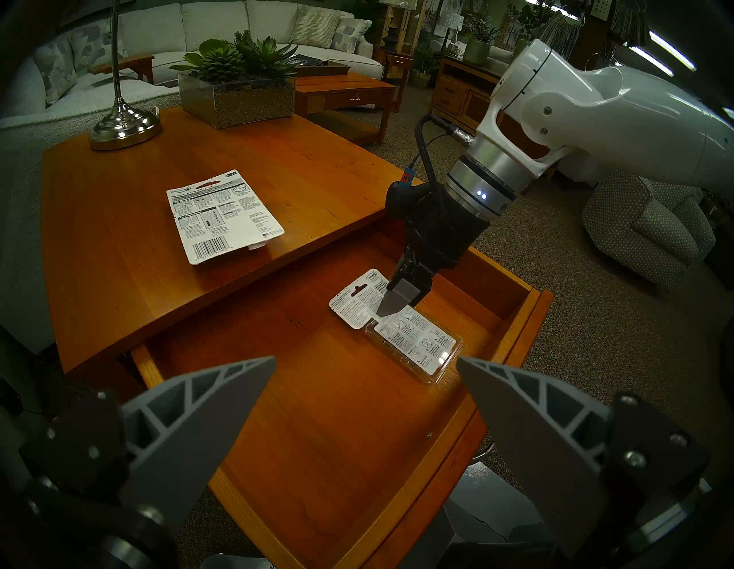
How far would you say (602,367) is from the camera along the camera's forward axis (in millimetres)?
1083

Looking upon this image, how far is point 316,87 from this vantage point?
1.488 meters

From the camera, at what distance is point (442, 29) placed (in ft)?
12.209

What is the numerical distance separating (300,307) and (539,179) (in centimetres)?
287.9

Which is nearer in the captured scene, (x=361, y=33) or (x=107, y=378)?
(x=107, y=378)

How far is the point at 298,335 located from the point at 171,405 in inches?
11.71

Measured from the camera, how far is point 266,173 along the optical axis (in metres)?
0.429

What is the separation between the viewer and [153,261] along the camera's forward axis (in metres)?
0.270

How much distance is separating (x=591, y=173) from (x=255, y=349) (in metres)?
3.161

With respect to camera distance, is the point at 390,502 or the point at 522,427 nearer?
the point at 522,427

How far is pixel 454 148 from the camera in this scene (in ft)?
8.354

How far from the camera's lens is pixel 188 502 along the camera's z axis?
0.063 meters

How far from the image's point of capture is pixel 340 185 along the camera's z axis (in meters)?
0.446

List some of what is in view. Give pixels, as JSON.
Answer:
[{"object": "clear blister pack", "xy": [416, 345]}]

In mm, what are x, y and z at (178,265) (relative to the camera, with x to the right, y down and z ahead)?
(-197, -21, 274)

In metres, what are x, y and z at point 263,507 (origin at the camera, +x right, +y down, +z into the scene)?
(-0.097, 0.208, 0.230)

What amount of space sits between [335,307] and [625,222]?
6.461 ft
